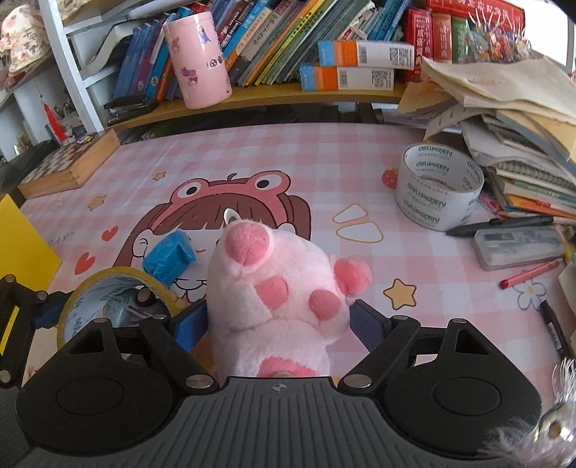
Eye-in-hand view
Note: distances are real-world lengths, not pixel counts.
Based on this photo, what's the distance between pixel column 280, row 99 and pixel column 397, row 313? Close to 351mm.
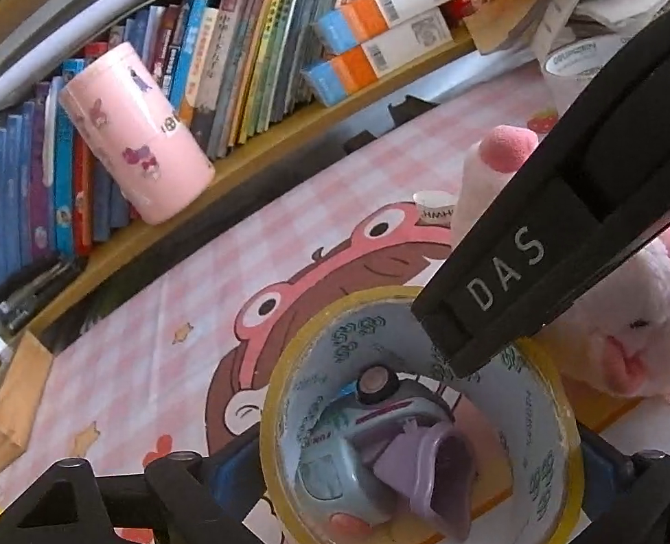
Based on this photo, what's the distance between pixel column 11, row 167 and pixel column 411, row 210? Close to 445mm.
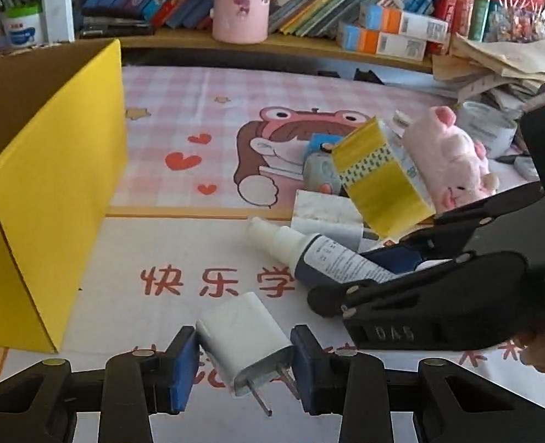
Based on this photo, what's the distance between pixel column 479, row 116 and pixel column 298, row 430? Close to 451mm.
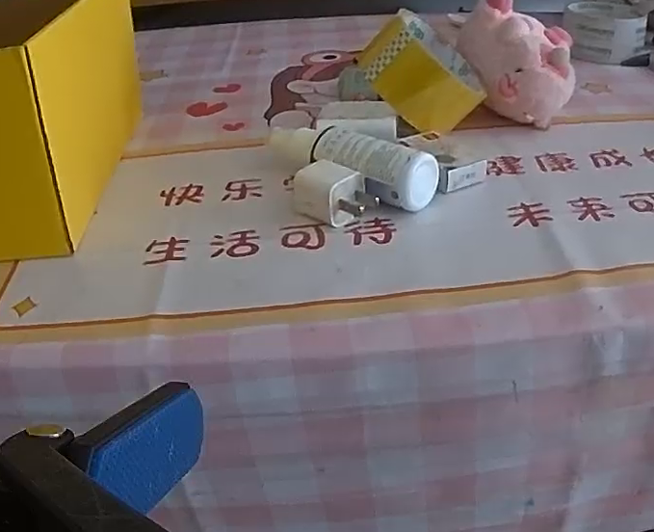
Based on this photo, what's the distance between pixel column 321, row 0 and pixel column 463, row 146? Close to 459mm.
